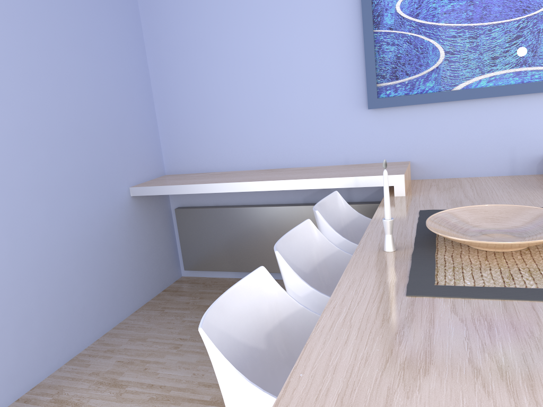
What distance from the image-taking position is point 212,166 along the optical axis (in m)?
3.49

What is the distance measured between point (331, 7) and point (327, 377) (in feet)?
8.23

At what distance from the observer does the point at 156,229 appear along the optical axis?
138 inches

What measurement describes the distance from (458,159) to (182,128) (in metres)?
1.93

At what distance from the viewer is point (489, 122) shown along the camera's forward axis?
9.16ft

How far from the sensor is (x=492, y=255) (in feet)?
5.29

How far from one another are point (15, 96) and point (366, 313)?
209 cm

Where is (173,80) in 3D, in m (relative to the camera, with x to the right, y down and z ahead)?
(-0.72, -0.90, 3.43)

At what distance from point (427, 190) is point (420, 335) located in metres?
1.66

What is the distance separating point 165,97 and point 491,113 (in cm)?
222

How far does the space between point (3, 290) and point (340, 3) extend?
2484 mm

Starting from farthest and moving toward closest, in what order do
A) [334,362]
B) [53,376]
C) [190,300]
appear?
[190,300]
[53,376]
[334,362]

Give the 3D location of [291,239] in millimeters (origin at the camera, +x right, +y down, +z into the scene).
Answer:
(86, 152, 1974)

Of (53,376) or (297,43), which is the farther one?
(297,43)

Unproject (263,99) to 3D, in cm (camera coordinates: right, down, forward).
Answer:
(-5, -72, 323)

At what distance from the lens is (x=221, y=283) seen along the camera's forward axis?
11.7 feet

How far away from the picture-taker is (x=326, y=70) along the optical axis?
3.04 m

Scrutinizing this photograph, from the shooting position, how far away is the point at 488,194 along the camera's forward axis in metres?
2.45

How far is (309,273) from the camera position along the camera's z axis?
2.04 metres

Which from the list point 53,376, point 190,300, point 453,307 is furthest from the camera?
point 190,300

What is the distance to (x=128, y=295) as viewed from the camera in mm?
3189

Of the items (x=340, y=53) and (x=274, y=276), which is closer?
(x=340, y=53)

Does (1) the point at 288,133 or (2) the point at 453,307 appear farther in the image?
(1) the point at 288,133
